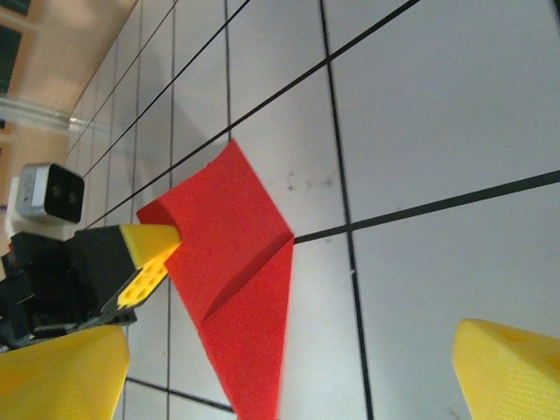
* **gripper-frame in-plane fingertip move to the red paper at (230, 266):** 35 mm to the left, 63 mm down
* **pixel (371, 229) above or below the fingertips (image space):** above
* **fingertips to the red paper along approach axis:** 124 mm
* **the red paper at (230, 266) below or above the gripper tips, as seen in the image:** above
